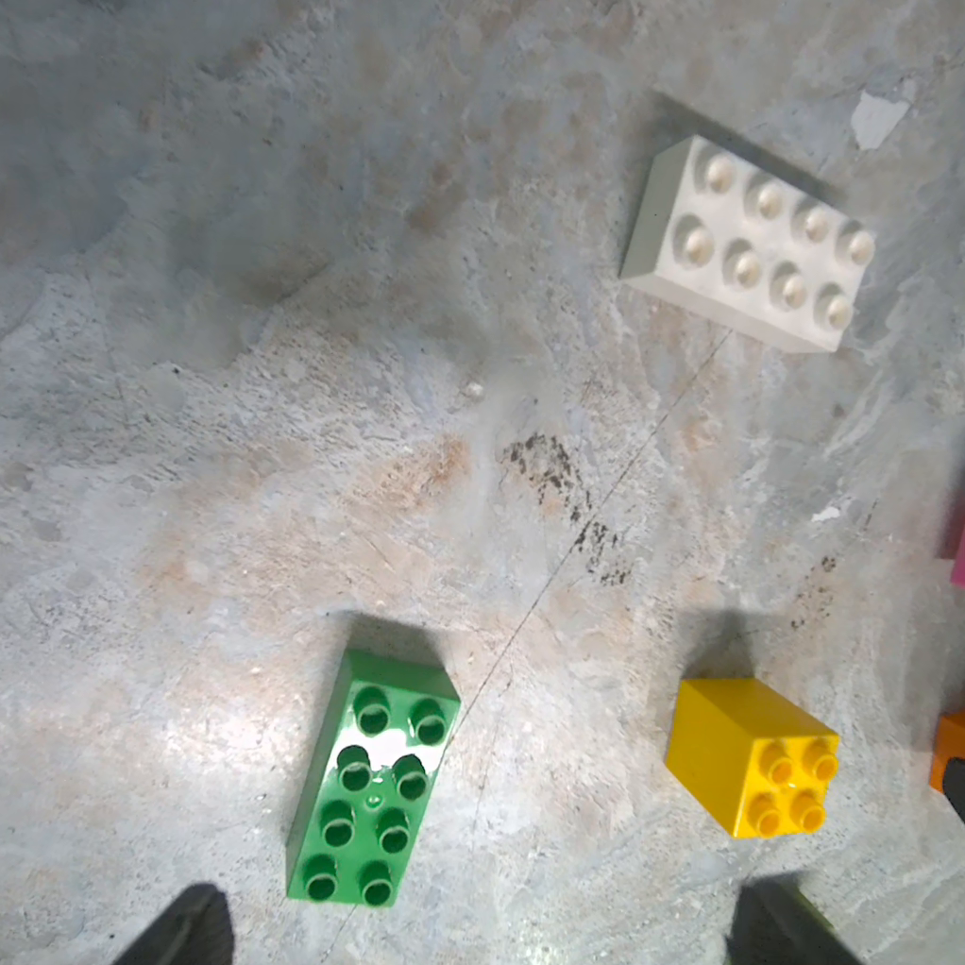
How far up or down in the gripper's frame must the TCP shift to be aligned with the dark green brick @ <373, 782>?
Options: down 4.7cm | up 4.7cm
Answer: down 4.7cm
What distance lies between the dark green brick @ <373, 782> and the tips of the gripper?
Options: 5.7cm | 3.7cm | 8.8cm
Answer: 8.8cm
